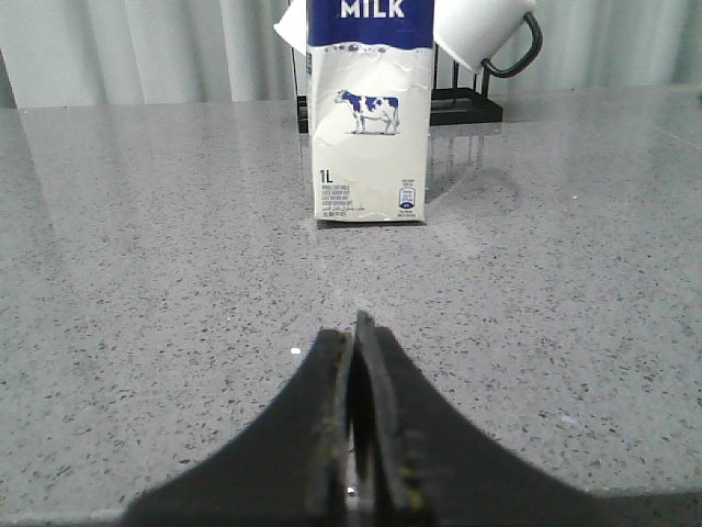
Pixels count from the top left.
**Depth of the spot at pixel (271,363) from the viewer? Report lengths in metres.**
0.238

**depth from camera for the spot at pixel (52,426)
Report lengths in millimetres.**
208

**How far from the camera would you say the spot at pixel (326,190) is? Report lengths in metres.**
0.349

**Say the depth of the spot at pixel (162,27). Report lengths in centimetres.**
70.3

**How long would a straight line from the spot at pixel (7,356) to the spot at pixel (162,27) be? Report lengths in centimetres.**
56.7

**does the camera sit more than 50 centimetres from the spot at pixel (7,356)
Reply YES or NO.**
NO

